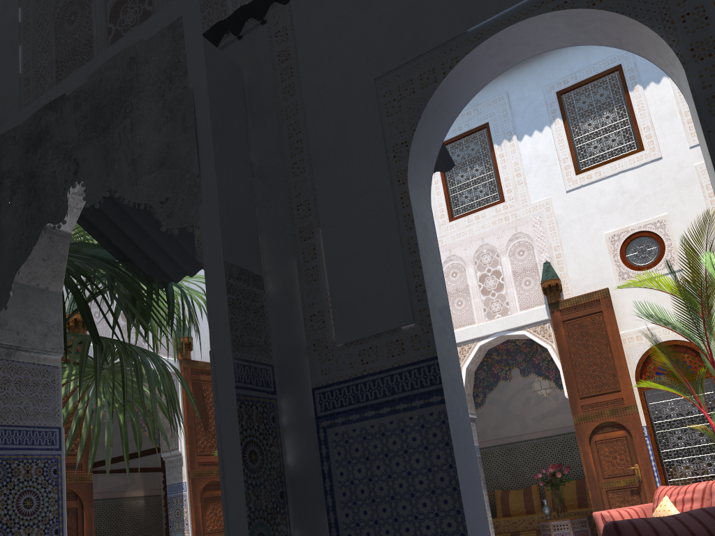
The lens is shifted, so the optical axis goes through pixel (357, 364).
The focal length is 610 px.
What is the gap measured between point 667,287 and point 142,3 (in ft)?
14.1

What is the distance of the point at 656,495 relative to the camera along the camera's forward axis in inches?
186

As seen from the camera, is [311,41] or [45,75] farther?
[45,75]

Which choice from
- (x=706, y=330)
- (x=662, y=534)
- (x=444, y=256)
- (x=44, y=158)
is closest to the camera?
(x=662, y=534)

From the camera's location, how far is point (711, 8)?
4.60 feet

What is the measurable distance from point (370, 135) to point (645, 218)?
4819mm

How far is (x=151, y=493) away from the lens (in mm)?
8986

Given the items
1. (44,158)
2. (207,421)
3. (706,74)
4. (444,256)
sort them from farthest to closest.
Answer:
(444,256)
(207,421)
(44,158)
(706,74)

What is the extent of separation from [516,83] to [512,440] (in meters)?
4.51

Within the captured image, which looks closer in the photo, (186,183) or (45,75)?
(186,183)

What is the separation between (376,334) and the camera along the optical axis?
1.75 metres

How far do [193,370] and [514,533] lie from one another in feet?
14.4

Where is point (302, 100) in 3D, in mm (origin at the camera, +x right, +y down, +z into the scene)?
(-180, -867, 2004)

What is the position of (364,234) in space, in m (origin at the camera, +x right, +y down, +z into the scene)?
(0.02, -0.38, 1.80)

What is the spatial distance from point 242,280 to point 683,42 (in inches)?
51.2

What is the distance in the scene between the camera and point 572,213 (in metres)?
6.14

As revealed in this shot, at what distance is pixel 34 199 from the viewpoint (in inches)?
87.4

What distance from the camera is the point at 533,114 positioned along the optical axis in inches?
255

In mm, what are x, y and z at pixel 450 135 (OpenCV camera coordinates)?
(1060, -2603, 6954)

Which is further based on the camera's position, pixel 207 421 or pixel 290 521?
pixel 207 421

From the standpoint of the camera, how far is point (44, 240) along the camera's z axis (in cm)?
247

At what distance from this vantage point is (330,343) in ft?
5.98

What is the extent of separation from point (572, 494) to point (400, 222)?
6.83 meters
